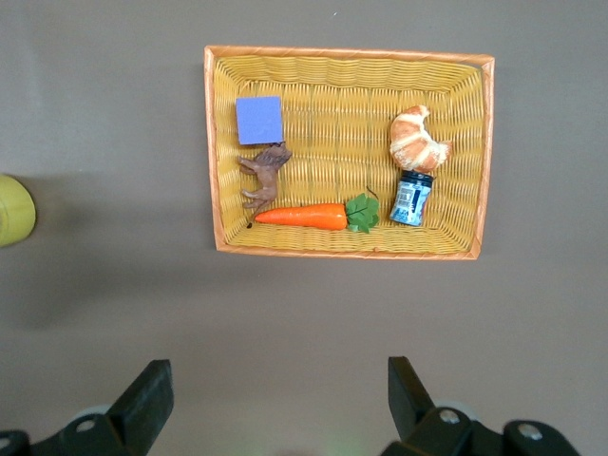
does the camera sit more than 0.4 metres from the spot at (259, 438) yes
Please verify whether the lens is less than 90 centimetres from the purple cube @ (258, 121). yes
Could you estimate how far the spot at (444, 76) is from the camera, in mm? It's about 518 millimetres away.
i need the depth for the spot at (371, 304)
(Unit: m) Estimated at 0.617 metres.
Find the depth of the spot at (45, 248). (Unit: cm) It's 59.8 centimetres away.
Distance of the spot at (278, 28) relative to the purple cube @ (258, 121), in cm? About 16.1 centimetres apart.
